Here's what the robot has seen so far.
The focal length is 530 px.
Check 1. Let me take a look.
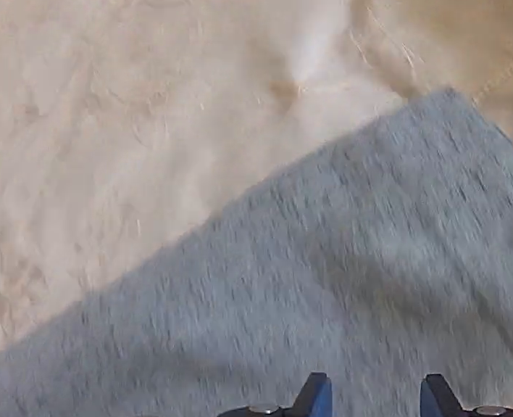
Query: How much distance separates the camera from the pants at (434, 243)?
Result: It's roughly 23.0 centimeters from the lens.
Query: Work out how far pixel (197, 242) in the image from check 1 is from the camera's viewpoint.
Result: Approximately 27.7 centimeters.
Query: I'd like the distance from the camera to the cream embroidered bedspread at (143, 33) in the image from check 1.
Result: Around 42.9 centimeters.
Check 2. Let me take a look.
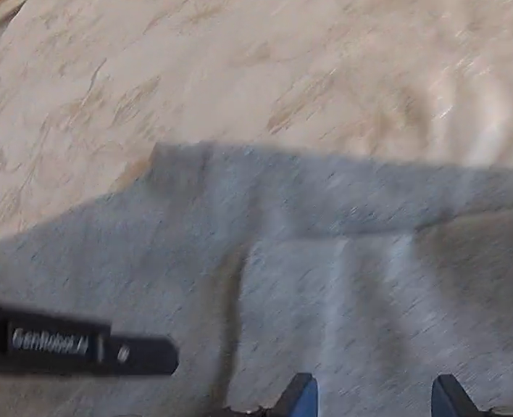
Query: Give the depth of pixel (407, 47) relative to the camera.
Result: The camera is 37.7 centimeters from pixel (407, 47).
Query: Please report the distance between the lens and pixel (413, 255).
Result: Around 25.9 centimeters.
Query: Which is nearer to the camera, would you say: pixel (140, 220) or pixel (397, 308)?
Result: That's pixel (397, 308).
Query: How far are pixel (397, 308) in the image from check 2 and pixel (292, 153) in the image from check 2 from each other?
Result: About 12.3 centimeters.
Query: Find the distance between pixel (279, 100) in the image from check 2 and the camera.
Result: 40.5 centimeters.
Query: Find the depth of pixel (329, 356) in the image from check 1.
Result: Somewhere near 21.9 centimeters.
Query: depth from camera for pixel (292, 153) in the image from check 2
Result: Around 32.8 centimeters.
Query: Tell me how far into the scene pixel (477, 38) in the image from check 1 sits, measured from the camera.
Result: Looks like 29.2 centimeters.
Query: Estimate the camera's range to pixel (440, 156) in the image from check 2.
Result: Close to 30.4 centimeters.
